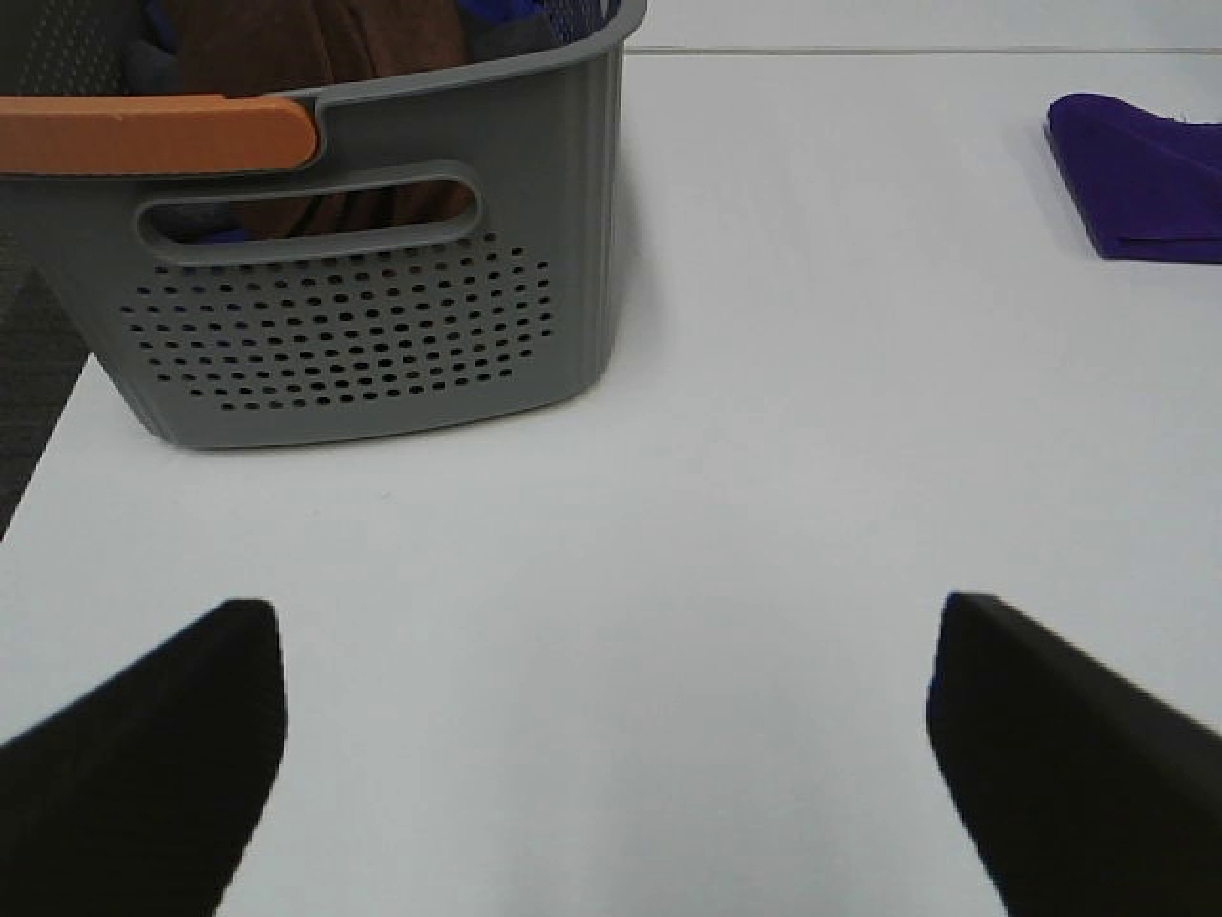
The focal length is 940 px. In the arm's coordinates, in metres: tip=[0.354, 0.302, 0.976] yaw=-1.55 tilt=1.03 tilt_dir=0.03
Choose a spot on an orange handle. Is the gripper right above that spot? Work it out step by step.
Orange handle: at (155, 134)
Spot straight below the gripper: below the picture
Gap right in the picture: about -0.140 m
Gap up in the picture: about 0.203 m
Picture right, in the arm's axes = (cos(yaw), sin(yaw)) = (cos(-1.55), sin(-1.55)) = (0.021, -1.000)
Picture up, in the arm's axes = (-sin(yaw), cos(yaw)) = (1.000, 0.021)
Move = gap right * picture right + gap up * picture up = -0.140 * (0.021, -1.000) + 0.203 * (1.000, 0.021) = (0.200, 0.144) m
Target = tip + move = (0.354, 0.302) + (0.200, 0.144) = (0.554, 0.446) m
Distance to move = sqrt(0.200^2 + 0.144^2) = 0.246 m
Lined up (within 0.02 m)? 0.246 >= 0.02, so no
